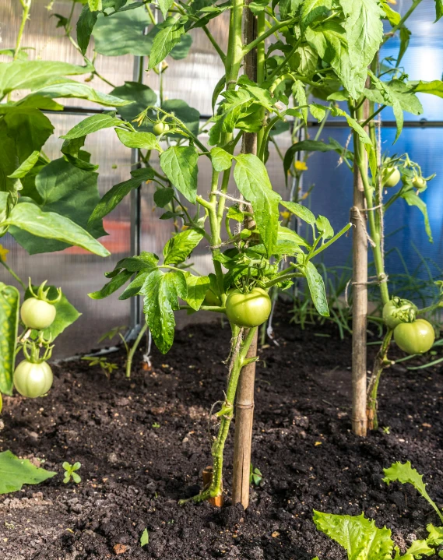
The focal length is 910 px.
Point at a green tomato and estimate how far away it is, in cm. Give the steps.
Pixel: (248, 308)
Endpoints: (226, 310), (271, 304)
Apparent size = √((271 - 226)² + (310 - 304)²) = 45 px
Physical size ≈ 6.1 cm
Distance = focal length · physical size / apparent size = 910 · 6.1 / 45 = 123.4 cm
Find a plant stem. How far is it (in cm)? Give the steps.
Pixel: (226, 420)
Endpoints: (205, 498), (251, 329)
Apparent size = √((251 - 205)² + (498 - 329)²) = 175 px
Physical size ≈ 26.2 cm
Distance = focal length · physical size / apparent size = 910 · 26.2 / 175 = 136.2 cm
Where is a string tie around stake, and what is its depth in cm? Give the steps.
Pixel: (364, 283)
Endpoints: (345, 293), (386, 274)
Apparent size = √((386 - 345)² + (293 - 274)²) = 45 px
Physical size ≈ 8.3 cm
Distance = focal length · physical size / apparent size = 910 · 8.3 / 45 = 167.8 cm
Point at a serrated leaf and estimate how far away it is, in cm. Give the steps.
Pixel: (53, 227)
Endpoints: (12, 211), (110, 253)
Apparent size = √((110 - 12)² + (253 - 211)²) = 107 px
Physical size ≈ 11.8 cm
Distance = focal length · physical size / apparent size = 910 · 11.8 / 107 = 100.4 cm
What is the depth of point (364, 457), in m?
1.616
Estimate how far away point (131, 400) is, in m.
1.878
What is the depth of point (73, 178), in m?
1.475
